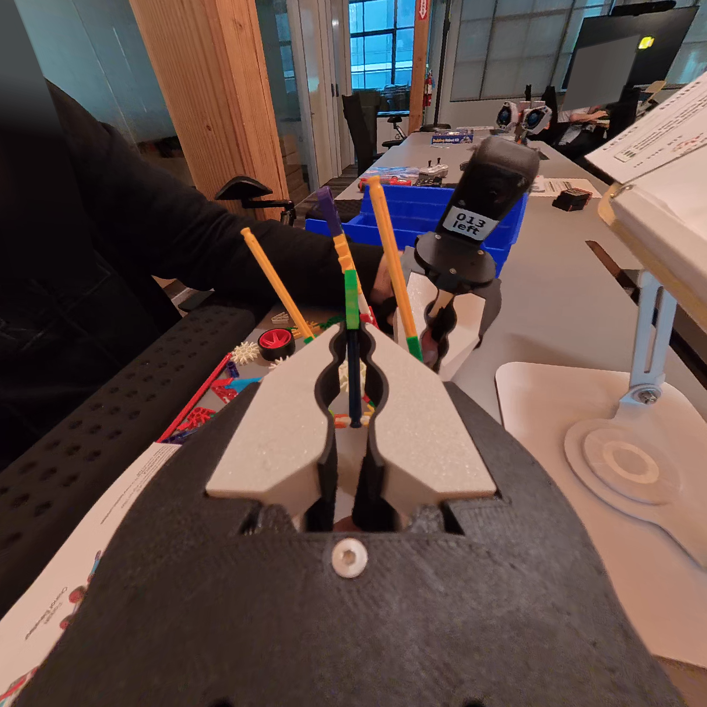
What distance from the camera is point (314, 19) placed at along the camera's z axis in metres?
3.61

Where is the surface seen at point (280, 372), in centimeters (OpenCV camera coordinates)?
(-2.4, 0.6, 9.8)

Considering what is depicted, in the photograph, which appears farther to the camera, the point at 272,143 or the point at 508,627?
the point at 272,143

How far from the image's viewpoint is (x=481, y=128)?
227.9cm

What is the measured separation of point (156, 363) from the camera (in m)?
0.33

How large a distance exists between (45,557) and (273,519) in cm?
26.7

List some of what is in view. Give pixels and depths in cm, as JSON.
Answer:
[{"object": "dark rod", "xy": [354, 376], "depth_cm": 14.2}]

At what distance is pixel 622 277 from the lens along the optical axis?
459 mm

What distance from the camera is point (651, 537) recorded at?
199mm

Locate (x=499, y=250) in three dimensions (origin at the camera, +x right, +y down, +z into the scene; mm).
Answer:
(171, -120, 346)

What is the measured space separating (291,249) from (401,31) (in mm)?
7072

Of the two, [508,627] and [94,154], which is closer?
[508,627]

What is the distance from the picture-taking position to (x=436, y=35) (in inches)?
191.52

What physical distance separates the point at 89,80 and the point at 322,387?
2523mm

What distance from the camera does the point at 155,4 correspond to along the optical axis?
542 millimetres

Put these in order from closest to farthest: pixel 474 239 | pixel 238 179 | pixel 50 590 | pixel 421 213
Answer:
pixel 50 590, pixel 474 239, pixel 421 213, pixel 238 179

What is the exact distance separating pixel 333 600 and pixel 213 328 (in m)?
0.38

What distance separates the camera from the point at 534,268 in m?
0.49
